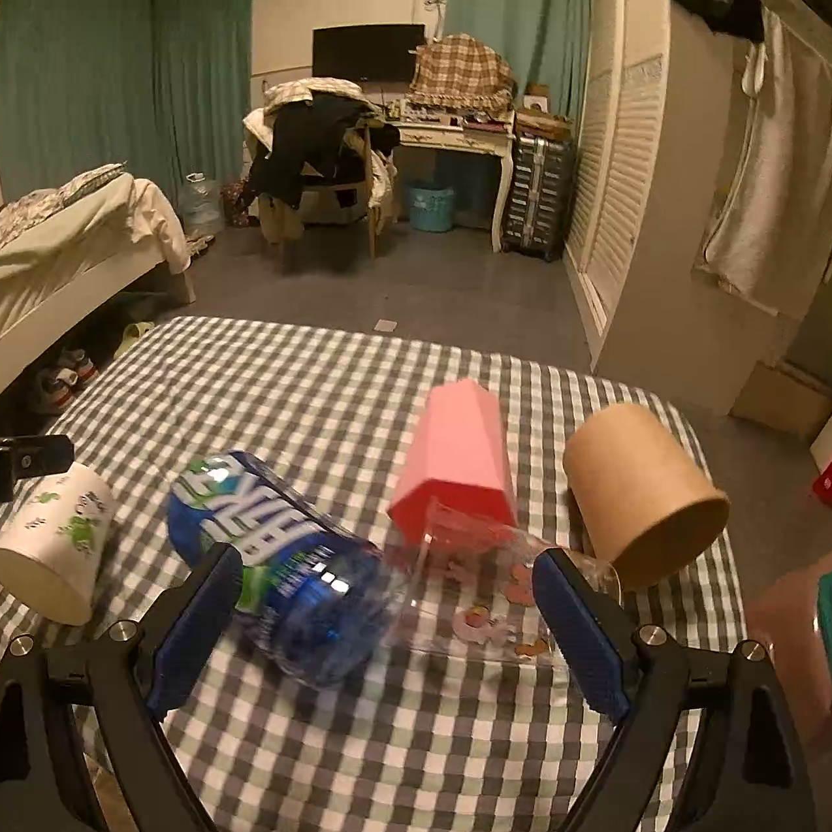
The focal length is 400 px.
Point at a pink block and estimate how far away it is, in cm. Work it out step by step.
Pixel: (456, 461)
Edge pixels: (403, 468), (506, 450)
Size in the image = √((506 − 403)² + (468 − 450)²) = 105 px
Actual size ≈ 5.5 cm
Depth = focal length × actual size / size in the image = 400 × 5.5 / 105 = 21.0 cm
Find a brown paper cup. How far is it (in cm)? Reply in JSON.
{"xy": [652, 511], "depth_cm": 15.5}
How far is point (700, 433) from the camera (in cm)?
105.2
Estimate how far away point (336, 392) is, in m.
0.32
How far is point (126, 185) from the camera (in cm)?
94.3
